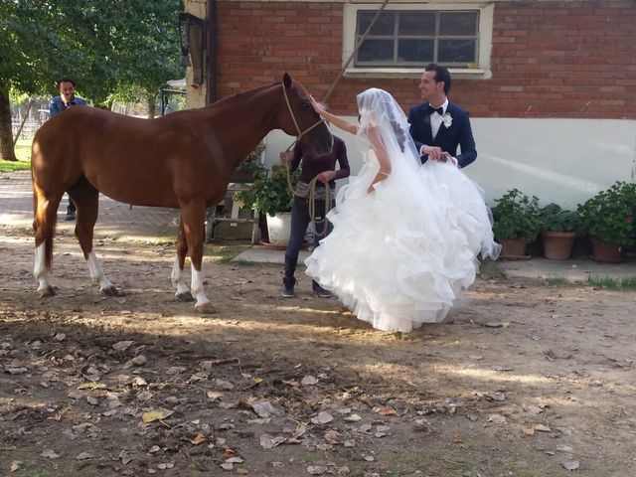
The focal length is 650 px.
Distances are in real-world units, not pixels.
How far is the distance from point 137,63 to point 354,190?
1238cm

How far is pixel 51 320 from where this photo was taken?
17.7 ft

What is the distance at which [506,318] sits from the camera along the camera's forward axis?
580cm

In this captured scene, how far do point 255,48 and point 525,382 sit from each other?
626cm

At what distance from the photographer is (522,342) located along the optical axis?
201 inches

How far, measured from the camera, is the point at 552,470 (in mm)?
3145

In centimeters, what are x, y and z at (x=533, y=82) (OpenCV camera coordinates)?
(286, -207, 865)

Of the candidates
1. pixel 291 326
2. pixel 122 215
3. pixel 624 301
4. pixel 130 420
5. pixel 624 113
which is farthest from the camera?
pixel 122 215

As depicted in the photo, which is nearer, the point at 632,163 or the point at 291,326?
the point at 291,326

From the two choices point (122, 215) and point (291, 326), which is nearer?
point (291, 326)

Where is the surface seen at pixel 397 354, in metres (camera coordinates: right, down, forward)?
(0.59, 0.85, 4.78)

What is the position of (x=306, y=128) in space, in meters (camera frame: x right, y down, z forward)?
(-0.10, -0.94, 5.57)

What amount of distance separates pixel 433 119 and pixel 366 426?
2882 mm

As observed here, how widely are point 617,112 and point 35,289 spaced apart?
7.39 meters

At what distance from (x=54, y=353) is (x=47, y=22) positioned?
11.7m

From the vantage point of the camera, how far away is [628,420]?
3707mm

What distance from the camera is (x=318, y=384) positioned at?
4.21 meters

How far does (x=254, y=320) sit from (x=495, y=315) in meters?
2.17

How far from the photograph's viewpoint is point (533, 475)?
3094mm

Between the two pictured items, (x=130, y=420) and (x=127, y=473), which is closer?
(x=127, y=473)

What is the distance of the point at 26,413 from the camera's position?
368 cm

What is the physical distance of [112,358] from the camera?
4637 millimetres

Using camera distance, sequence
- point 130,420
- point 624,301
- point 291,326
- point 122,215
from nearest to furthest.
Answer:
point 130,420, point 291,326, point 624,301, point 122,215
